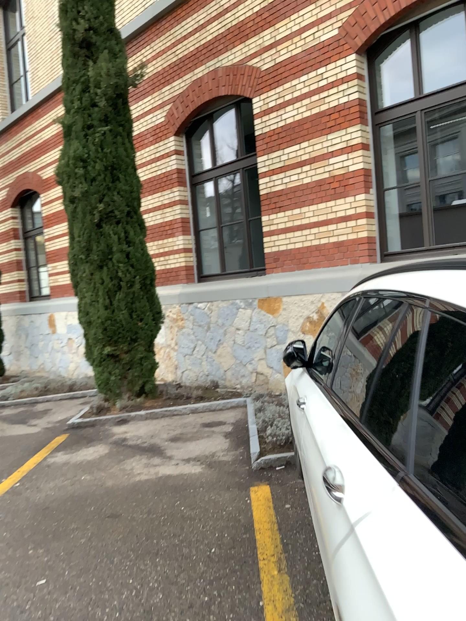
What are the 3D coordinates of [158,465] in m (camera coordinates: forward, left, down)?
(4.64, 0.66, 1.45)

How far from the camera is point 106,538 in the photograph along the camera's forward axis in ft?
10.8

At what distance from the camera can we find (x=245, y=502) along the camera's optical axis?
3633 millimetres

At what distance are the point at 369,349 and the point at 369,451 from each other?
46 centimetres

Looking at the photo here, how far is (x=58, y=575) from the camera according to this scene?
2910 millimetres

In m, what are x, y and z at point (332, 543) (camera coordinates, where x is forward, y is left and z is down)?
(1.44, -0.28, 0.67)

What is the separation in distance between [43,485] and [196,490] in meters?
1.44

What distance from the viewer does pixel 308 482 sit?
1.91 metres

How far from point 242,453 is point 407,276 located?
11.6 feet

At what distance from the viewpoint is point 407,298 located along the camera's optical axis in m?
1.37

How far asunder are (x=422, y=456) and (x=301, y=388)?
1.47 meters

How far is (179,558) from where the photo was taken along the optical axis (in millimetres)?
2943

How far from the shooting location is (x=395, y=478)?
3.65ft

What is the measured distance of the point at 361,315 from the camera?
1.88 meters

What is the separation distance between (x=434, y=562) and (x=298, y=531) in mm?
2545

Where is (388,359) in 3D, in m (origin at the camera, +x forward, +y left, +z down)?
(1.38, -0.42, 0.15)

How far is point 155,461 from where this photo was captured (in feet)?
15.7
